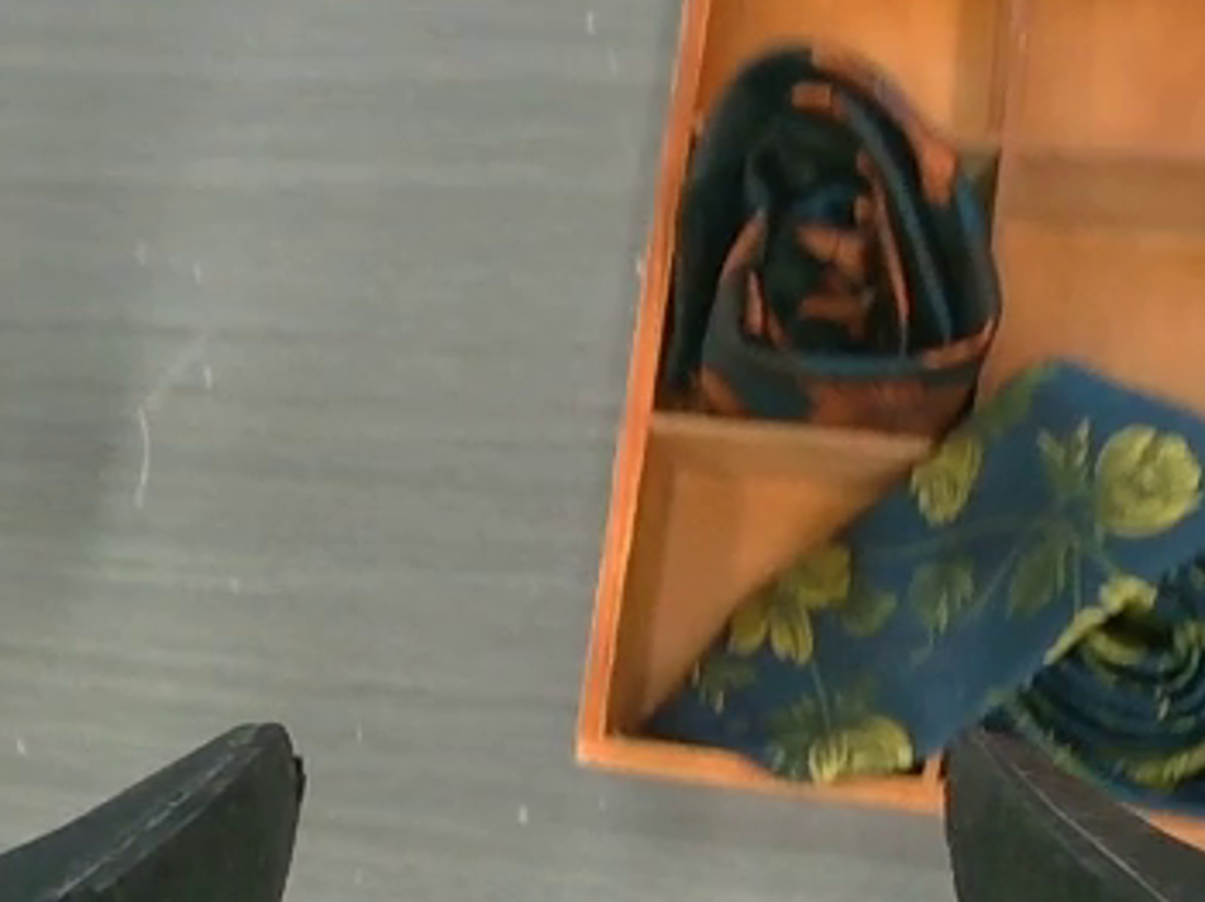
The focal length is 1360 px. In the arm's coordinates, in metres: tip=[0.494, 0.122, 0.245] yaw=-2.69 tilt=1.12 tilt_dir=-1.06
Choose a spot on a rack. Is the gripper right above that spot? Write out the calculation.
Rack: at (1130, 22)
Where the gripper would land: (728, 862)
Offset right in the image ≈ 0.122 m
Offset up in the image ≈ 0.241 m
Image right, in the arm's axes = (cos(yaw), sin(yaw)) = (cos(-2.69), sin(-2.69)) = (-0.900, -0.436)
Image up, in the arm's axes = (-sin(yaw), cos(yaw)) = (0.436, -0.900)
Move = offset right × image right + offset up × image up = 0.122 × (-0.900, -0.436) + 0.241 × (0.436, -0.900) = (-0.005, -0.270) m
Target = tip + move = (0.494, 0.122) + (-0.005, -0.270) = (0.489, -0.148) m
Length of the move = √((-0.005)² + (-0.270)²) = 0.270 m
Lined up (within 0.02 m)? 0.270 ≥ 0.02, so no
